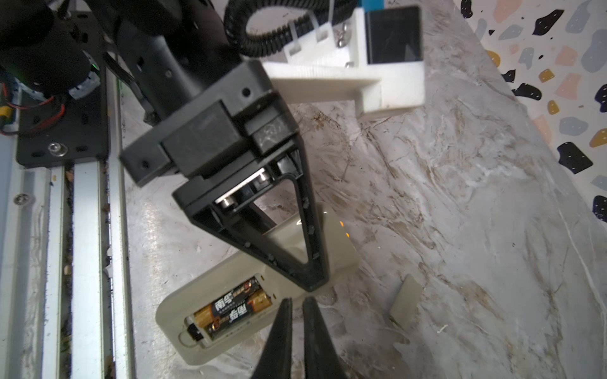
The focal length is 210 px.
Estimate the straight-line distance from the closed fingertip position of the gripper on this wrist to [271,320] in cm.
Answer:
5.2

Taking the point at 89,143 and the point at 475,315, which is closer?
the point at 89,143

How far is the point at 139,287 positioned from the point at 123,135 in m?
0.158

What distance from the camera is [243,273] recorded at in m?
0.129

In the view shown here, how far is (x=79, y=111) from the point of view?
0.232 metres

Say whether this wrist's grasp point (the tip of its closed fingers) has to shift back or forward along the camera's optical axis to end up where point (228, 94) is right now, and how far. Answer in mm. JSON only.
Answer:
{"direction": "back", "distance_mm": 17}

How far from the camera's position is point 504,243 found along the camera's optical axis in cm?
31.4

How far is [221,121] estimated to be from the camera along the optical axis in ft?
0.256

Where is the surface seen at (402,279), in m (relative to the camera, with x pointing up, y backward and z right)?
(-0.106, -0.260, 0.126)

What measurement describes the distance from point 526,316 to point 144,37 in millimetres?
471

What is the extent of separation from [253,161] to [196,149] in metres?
0.025

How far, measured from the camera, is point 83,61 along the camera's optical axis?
231mm

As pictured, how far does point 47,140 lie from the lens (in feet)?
0.706

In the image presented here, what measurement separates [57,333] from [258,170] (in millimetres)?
233

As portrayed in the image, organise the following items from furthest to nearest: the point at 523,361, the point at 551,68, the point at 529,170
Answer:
the point at 551,68
the point at 529,170
the point at 523,361

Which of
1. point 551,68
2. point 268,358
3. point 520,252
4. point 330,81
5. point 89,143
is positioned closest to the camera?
point 268,358

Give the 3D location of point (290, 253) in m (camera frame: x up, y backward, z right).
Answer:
(-0.037, -0.125, -0.005)

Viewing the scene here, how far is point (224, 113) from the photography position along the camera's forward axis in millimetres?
78

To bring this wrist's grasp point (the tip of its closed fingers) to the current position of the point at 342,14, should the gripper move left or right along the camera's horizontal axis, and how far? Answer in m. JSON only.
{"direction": "right", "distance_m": 0.024}

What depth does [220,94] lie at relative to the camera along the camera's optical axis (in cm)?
7.7

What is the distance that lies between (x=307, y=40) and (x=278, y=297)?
0.455ft

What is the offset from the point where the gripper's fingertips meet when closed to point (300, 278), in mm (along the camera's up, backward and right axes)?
(1, -27, 2)

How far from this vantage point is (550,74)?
0.428 meters

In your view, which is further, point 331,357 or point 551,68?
point 551,68

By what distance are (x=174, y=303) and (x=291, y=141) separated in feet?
0.398

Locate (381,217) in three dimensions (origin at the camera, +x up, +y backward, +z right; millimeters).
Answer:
(-38, -281, 109)
